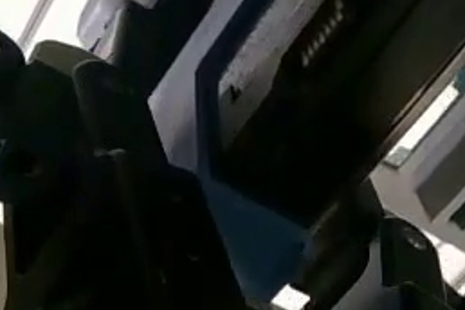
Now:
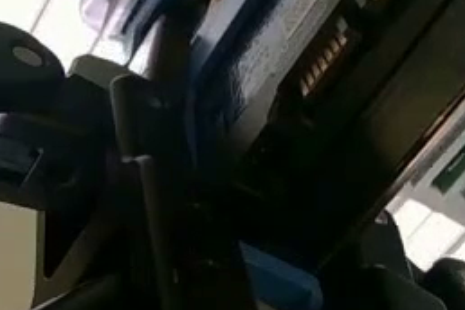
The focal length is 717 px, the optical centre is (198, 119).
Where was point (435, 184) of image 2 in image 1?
[454, 219]
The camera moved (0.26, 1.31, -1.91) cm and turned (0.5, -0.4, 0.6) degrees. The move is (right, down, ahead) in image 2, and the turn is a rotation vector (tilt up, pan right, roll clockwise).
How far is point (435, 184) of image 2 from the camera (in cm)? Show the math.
Match in image 1: (454, 219)
Lens distortion: small
Without the rotation = (454, 219) rotated by (-0.5, 0.4, -0.6) degrees = (461, 223)
Parallax in y = 223 - 184 = 39 px
Pixels from centre = 223 - 119 = 104 px
Depth = (focal length * move down - pixels from centre * move ahead) / parallax = (717 * 1.31 - 104 * (-1.91)) / 39 = (939.27 - (-198.64)) / 39 = 1137.91 / 39 = 29.2 cm
